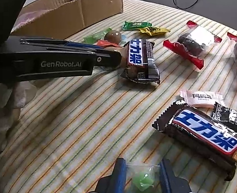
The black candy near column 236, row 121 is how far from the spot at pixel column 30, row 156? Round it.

19 centimeters

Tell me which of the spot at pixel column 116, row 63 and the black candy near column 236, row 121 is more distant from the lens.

The spot at pixel column 116, row 63

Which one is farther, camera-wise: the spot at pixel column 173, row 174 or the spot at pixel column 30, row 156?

The spot at pixel column 30, row 156

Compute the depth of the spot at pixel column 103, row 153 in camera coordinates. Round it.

13 centimeters

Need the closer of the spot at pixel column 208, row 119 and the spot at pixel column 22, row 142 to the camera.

The spot at pixel column 208, row 119

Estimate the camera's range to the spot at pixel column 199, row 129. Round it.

11 centimeters

